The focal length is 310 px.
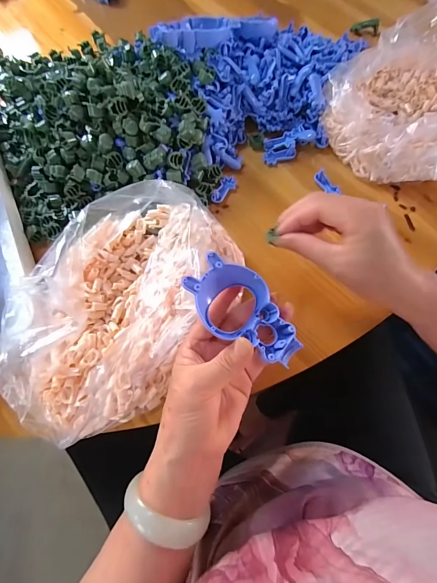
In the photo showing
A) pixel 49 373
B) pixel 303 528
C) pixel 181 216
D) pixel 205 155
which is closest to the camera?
pixel 303 528

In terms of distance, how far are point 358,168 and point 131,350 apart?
1.073 ft

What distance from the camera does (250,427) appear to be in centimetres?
82.8

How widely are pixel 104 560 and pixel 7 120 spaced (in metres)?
0.494

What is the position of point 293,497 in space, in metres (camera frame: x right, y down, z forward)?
(0.075, 0.205, 0.314)

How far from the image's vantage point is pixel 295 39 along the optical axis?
379mm

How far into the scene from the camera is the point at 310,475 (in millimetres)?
352

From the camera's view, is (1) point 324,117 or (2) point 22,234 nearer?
(2) point 22,234

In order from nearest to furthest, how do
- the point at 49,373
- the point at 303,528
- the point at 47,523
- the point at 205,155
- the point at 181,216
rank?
the point at 303,528 → the point at 49,373 → the point at 181,216 → the point at 205,155 → the point at 47,523

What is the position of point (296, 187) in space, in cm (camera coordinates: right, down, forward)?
(9.3, -12.3, 37.3)

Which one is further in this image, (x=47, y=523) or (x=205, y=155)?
(x=47, y=523)

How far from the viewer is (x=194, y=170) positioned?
36.2 centimetres

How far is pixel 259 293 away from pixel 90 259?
177 millimetres

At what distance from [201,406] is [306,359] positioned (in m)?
0.124

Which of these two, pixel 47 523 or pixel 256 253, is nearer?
pixel 256 253

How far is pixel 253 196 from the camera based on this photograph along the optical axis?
1.224 feet

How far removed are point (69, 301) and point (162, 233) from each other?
0.112 m

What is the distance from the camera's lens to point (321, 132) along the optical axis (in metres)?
0.380

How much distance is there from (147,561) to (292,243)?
0.868ft

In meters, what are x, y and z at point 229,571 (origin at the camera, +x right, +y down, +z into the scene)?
(0.007, 0.195, 0.219)

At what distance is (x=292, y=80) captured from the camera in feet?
1.230

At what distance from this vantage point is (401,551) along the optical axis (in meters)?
0.198

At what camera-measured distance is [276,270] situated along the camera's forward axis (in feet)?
1.103
